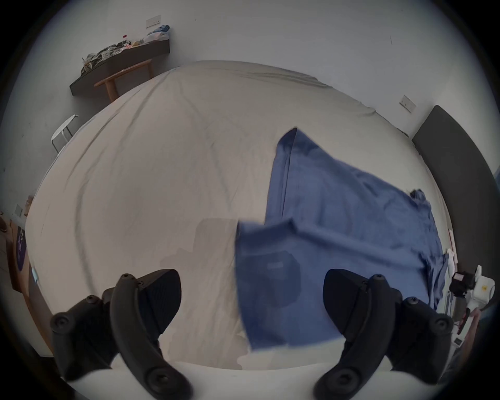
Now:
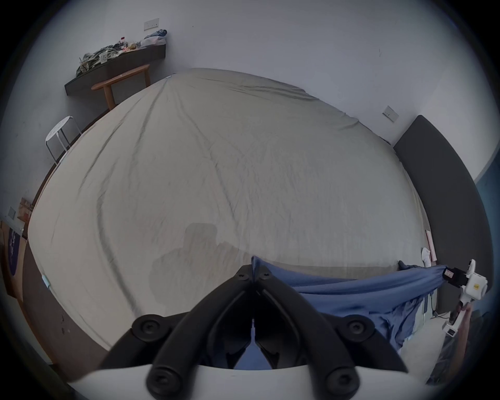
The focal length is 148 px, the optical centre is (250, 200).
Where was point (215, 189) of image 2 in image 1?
[209, 174]
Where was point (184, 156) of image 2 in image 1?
[175, 137]
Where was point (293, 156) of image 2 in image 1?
[311, 137]
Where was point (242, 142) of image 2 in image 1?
[247, 121]
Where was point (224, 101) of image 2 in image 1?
[228, 84]
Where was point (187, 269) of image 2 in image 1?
hidden
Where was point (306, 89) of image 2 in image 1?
[318, 78]
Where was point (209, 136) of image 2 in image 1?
[208, 116]
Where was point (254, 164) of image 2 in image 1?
[262, 144]
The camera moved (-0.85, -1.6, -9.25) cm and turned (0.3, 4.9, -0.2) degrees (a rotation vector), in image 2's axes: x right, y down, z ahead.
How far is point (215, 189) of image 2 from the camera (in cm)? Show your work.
In image 1: (209, 174)
Lens distortion: small
Corrected for the turn = (209, 174) rotated by (-0.3, -4.9, 0.2) degrees = (195, 174)
Shift in x = 195 - 215 = -20 px
Pixels from centre = 195 - 250 = -55 px
Depth = (focal length · move right - pixels from centre · move ahead) / shift = (148 · (-0.85) - (-55) · (-9.25)) / (-20) = (-125.8 - 508.75) / (-20) = -634.55 / (-20) = 31.7 cm
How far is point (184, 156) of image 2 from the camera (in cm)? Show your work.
In image 1: (175, 137)
Lens distortion: too large to triangulate
Estimated depth ≈ 34.1 cm
